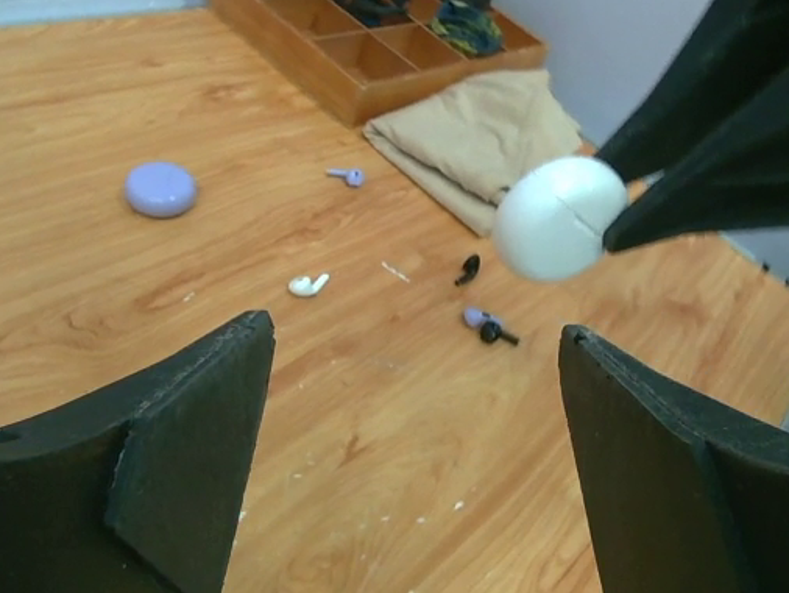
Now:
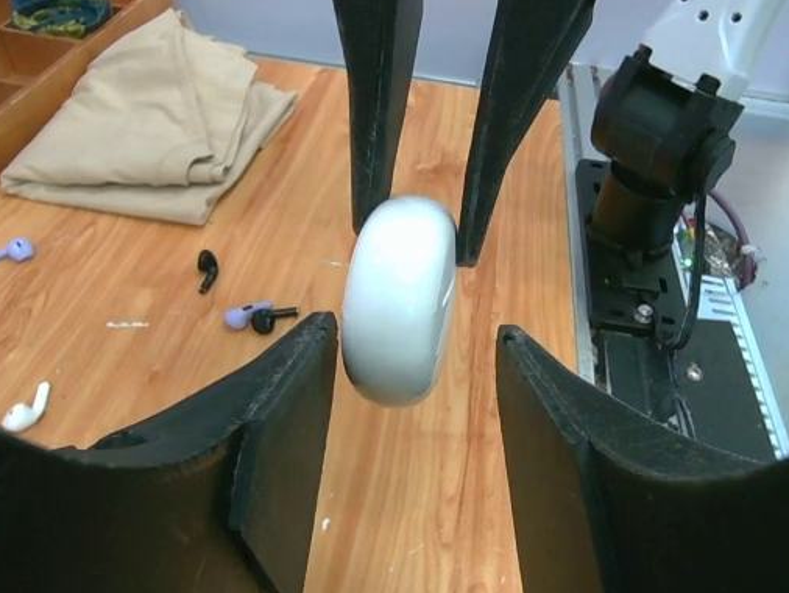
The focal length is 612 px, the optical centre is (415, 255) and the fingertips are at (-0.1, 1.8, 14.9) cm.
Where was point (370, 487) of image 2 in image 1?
[504, 505]
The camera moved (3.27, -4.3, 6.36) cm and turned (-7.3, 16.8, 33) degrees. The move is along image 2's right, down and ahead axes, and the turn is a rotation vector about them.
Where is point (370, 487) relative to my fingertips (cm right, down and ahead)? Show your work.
Match in image 1: (504, 505)
Lens distortion: small
Corrected for the turn = (504, 505) rotated by (7.3, -16.8, -33) degrees = (426, 383)
Disparity in y = 383 - 487 = -104 px
Pixels from centre = 383 - 255 = 128 px
Depth = (focal length · move down - pixels from centre · move ahead) / disparity = (612 · (-4.3) - 128 · 6.36) / (-104) = (-2631.6 - 814.08) / (-104) = -3445.68 / (-104) = 33.1 cm
Right of the camera = (x - centre x) · depth / focal length = (370 - 415) · 33.1 / 612 = -2.4 cm
Down from the camera = (y - centre y) · depth / focal length = (487 - 255) · 33.1 / 612 = 12.5 cm
From the fingertips = (right, down, depth) - fingertips = (-2.4, 12.5, 33.1) - (-0.1, 1.8, 14.9) = (-2.3, 10.7, 18.2) cm
Between the fingers? no
